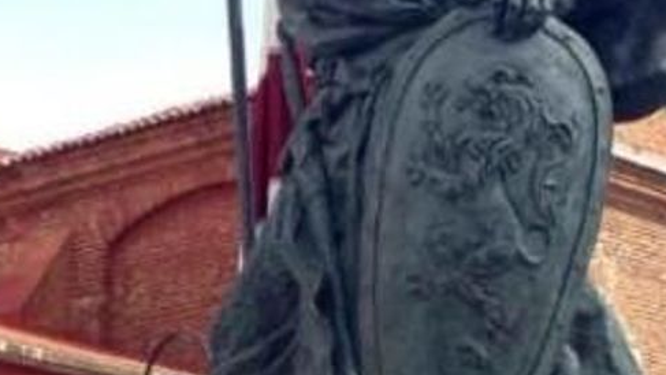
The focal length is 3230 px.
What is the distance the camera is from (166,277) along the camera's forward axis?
1387 inches

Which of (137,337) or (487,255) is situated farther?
(137,337)

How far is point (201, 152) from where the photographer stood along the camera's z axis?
114 feet

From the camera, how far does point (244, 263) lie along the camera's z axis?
6.29 meters

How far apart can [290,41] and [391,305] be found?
75cm

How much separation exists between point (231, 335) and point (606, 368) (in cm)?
72

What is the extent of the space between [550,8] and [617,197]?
3010 centimetres

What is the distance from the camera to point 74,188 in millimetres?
36484

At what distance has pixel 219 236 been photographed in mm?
34567

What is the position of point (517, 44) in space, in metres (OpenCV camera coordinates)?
(0.34, -0.26, 5.95)

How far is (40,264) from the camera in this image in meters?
36.4

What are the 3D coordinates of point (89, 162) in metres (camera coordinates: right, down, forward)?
(-2.73, -0.28, 36.32)

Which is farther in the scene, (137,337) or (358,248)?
(137,337)

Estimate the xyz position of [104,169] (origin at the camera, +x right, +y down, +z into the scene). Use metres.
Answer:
(-2.55, -0.21, 36.16)

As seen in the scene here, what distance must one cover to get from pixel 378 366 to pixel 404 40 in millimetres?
678

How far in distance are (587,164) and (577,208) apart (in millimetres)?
91

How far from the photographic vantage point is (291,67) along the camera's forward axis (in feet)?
23.0

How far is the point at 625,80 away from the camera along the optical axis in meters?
6.43

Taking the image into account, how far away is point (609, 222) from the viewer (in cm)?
3578

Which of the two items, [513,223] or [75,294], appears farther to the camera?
[75,294]

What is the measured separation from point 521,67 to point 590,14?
0.59 meters
